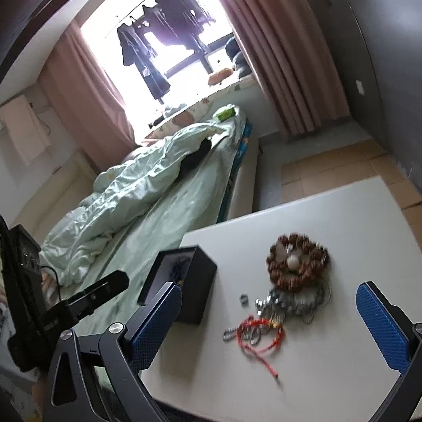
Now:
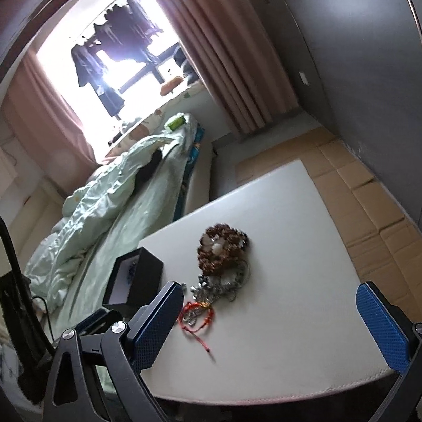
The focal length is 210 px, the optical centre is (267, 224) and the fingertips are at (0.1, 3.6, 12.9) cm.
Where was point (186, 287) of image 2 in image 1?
[247, 300]
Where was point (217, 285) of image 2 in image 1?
[291, 303]
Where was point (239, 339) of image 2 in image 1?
[315, 367]
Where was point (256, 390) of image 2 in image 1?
[327, 421]
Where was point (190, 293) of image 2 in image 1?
[254, 307]
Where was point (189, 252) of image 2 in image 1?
[251, 260]
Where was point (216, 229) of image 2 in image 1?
[290, 239]
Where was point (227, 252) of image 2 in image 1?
[310, 269]
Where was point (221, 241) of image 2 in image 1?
[297, 253]
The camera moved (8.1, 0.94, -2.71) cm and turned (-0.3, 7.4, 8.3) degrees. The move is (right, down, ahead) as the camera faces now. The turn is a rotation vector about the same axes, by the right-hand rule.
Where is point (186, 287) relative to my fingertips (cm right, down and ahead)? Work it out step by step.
Same point in image 1: (247, 300)
Lens distortion: too large to triangulate
Depth ~ 30.5 cm
Right of the camera ~ -13.0 cm
Down from the camera ~ 10.1 cm
From the fingertips = (right, down, depth) - fingertips = (-13.0, 10.1, 30.5) - (0.1, 3.6, 12.9) = (-13.1, 6.5, 17.6) cm
If I closed now, would that point be between the fingertips? no
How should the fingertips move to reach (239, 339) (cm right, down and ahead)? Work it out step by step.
Same point in image 1: (315, 367)
Lens distortion: too large to triangulate
Depth ~ 21.6 cm
Right of the camera ~ -3.3 cm
Down from the camera ~ 13.4 cm
From the fingertips = (right, down, depth) - fingertips = (-3.3, 13.4, 21.6) - (0.1, 3.6, 12.9) = (-3.4, 9.8, 8.7) cm
If I closed now, would that point be between the fingertips? no
